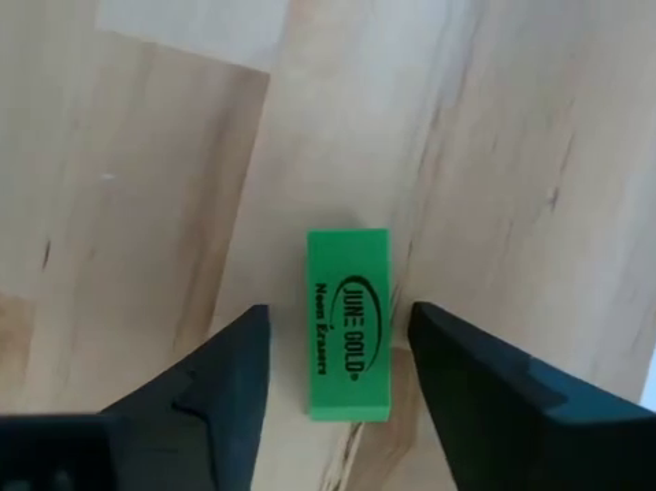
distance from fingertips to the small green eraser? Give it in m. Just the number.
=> 0.014
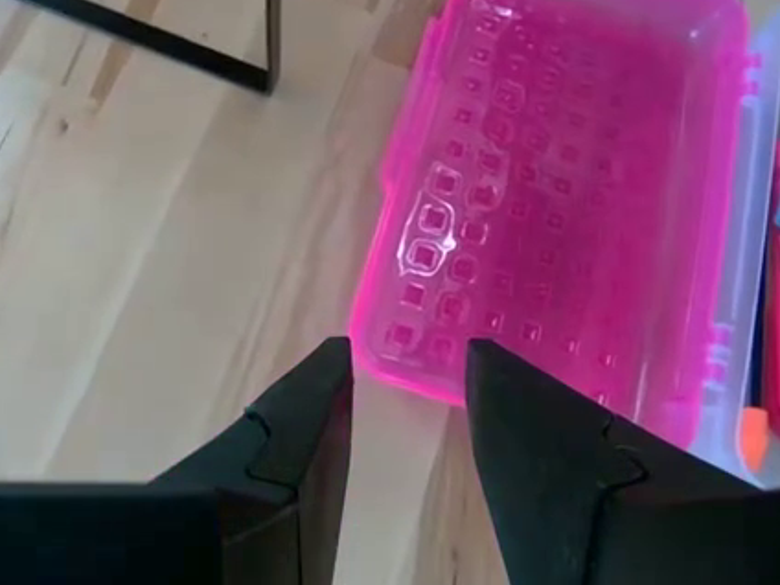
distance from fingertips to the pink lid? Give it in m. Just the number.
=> 0.177
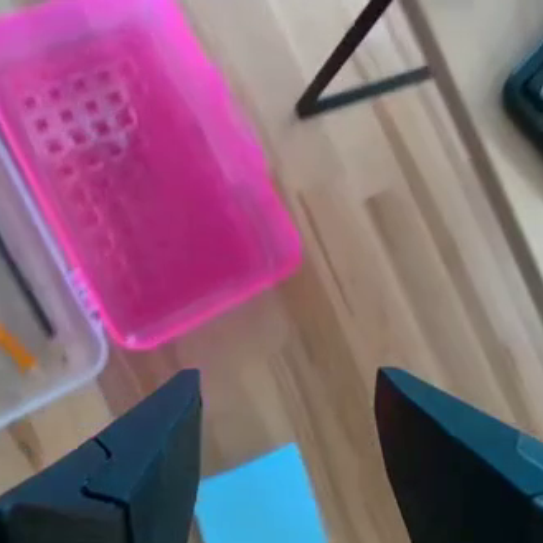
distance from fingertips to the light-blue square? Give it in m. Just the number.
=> 0.267
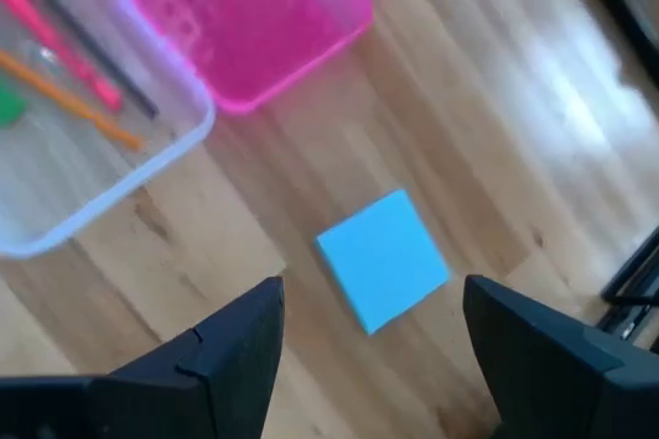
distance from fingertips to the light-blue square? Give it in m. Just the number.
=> 0.183
